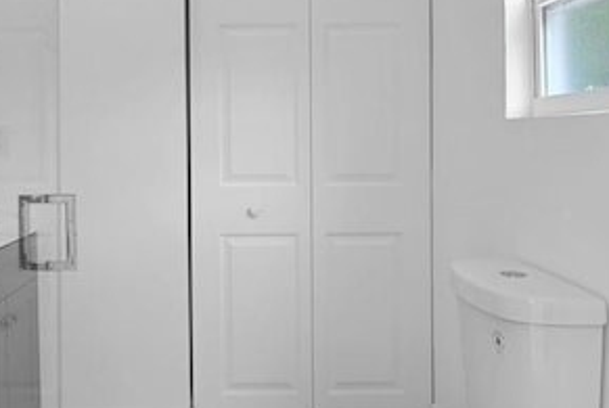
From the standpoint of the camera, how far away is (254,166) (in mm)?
3228

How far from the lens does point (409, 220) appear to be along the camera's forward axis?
3.29m

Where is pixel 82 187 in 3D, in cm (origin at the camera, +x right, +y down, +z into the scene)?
(-84, -6, 312)

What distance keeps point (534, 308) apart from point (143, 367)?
5.97ft

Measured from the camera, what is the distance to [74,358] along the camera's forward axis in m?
3.17

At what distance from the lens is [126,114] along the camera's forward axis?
309 centimetres

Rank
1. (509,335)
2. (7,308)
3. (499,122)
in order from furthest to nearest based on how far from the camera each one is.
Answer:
(499,122) → (509,335) → (7,308)

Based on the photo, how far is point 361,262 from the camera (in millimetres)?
3295

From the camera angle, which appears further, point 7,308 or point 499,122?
point 499,122

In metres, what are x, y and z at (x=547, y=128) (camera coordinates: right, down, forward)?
(0.58, -0.18, 2.07)

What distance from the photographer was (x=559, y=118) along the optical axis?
6.53ft

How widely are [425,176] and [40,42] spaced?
1.96 metres

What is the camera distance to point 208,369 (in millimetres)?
3264

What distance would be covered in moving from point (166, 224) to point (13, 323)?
1631 mm

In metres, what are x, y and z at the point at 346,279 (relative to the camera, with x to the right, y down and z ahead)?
(0.16, 0.29, 3.30)

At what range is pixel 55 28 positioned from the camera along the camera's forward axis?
1.70 metres

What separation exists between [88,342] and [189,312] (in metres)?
0.39

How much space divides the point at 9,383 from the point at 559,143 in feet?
4.27

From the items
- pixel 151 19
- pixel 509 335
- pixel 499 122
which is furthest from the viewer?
pixel 151 19

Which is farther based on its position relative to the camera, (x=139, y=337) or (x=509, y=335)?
(x=139, y=337)

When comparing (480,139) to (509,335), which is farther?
(480,139)

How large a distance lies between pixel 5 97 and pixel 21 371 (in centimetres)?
51

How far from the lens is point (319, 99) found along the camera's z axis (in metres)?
3.22
